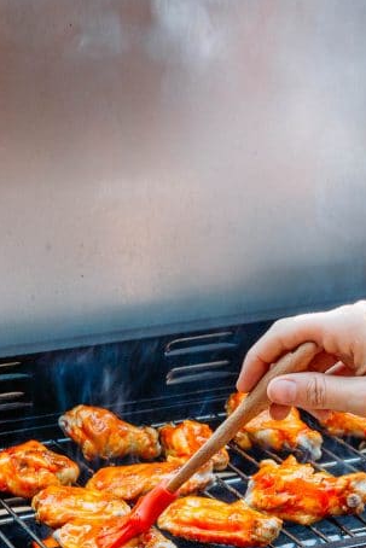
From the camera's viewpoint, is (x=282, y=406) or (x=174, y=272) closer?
(x=282, y=406)

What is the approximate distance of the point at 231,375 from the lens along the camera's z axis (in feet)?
8.64

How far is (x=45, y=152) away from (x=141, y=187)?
0.71 feet

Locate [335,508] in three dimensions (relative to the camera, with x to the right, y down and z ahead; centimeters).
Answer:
(24, 37, 211)

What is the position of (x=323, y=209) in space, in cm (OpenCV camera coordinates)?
(30, -14, 290)

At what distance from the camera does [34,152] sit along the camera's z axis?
102 inches

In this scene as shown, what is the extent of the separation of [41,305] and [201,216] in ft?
1.26

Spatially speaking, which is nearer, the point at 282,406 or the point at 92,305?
the point at 282,406

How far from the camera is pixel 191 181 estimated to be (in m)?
2.76

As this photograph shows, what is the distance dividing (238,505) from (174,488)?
0.17 metres

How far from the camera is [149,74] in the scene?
2644 mm

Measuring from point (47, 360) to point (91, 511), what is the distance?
0.44 m

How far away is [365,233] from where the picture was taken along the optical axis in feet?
9.63

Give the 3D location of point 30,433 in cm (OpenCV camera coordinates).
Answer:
(-28, 29, 247)

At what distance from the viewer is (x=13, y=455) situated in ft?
7.39

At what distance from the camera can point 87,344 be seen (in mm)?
2576

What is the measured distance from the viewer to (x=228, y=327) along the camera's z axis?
8.70ft

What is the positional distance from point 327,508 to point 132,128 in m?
0.92

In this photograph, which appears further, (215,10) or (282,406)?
(215,10)

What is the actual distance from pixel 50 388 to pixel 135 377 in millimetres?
171

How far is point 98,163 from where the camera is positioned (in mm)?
2658
